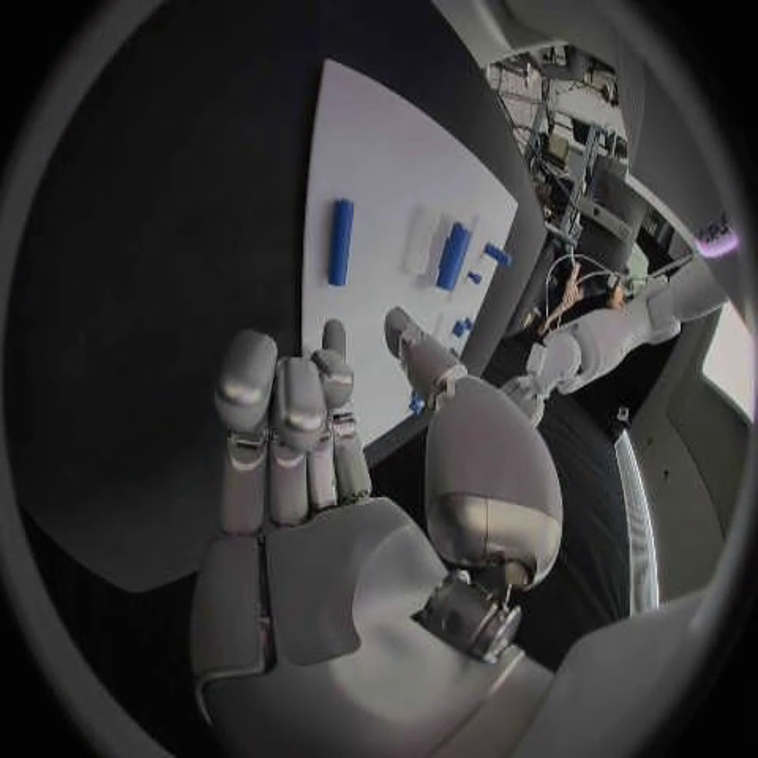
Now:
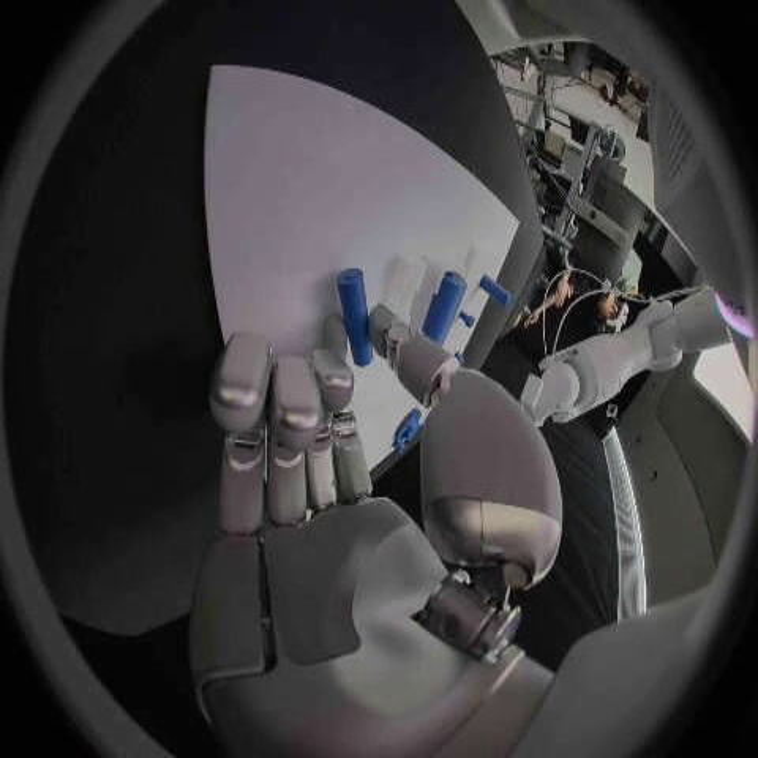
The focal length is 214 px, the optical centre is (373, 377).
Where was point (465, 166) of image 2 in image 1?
[467, 149]
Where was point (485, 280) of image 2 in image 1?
[490, 246]
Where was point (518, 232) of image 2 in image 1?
[519, 216]
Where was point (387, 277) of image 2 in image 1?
[413, 220]
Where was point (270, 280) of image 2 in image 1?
[341, 197]
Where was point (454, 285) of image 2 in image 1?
[462, 230]
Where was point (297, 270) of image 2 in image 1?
[358, 196]
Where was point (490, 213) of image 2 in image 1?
[490, 191]
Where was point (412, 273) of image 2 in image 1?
[431, 224]
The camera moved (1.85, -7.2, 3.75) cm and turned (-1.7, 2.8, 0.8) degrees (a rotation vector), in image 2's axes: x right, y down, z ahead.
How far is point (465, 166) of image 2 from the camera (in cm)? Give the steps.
In image 1: (467, 149)
Lens distortion: too large to triangulate
Depth ~ 13.4 cm
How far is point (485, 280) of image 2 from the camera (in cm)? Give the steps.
In image 1: (490, 246)
Lens distortion: too large to triangulate
Depth ~ 25.4 cm
